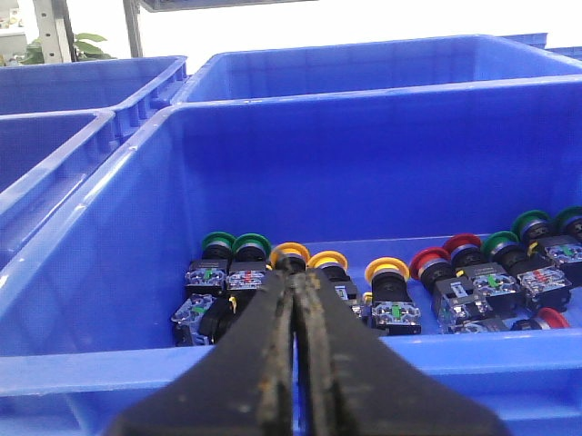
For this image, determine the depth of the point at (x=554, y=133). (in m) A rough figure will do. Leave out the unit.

0.42

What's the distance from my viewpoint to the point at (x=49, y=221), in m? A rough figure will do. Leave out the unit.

0.23

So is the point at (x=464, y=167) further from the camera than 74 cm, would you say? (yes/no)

No.

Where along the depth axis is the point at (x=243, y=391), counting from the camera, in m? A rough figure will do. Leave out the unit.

0.06

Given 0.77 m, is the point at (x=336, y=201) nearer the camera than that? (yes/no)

Yes.

